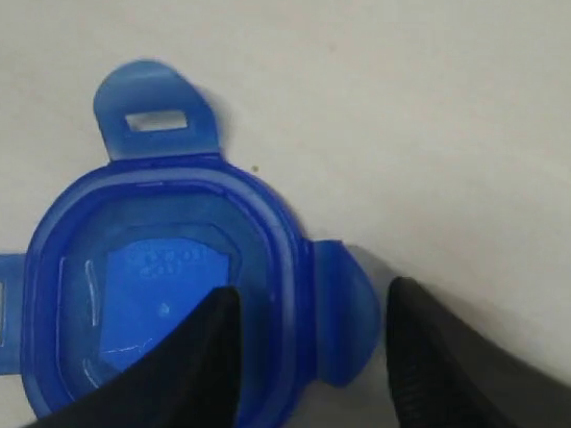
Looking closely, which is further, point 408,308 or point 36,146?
point 36,146

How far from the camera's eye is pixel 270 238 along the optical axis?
0.131 metres

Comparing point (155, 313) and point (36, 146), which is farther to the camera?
point (36, 146)

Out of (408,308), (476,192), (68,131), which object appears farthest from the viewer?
(68,131)

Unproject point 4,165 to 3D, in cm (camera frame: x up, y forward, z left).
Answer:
(1.5, 16.3, 8.8)

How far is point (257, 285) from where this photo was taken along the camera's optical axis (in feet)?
0.434

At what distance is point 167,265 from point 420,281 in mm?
66

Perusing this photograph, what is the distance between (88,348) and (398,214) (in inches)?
3.57

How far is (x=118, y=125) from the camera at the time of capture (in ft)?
0.476

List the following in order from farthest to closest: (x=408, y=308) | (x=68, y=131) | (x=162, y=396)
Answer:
(x=68, y=131) > (x=408, y=308) > (x=162, y=396)

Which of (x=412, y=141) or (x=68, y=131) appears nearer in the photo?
(x=412, y=141)

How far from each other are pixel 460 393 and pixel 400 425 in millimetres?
41

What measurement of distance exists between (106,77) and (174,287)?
2.44 inches

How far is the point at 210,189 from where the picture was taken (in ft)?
0.450

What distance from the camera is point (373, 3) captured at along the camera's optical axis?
138 millimetres

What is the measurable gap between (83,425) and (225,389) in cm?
4.2

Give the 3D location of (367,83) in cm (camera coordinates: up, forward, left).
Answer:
(3.5, 13.6, -2.2)

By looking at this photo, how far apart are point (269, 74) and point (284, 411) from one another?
0.292ft

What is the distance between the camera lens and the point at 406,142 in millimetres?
132

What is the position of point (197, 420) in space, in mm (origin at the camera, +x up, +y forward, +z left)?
(-30, 77, 13)

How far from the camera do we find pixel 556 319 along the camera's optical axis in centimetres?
11.8

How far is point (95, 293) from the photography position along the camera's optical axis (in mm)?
143

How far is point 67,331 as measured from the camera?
0.472 ft
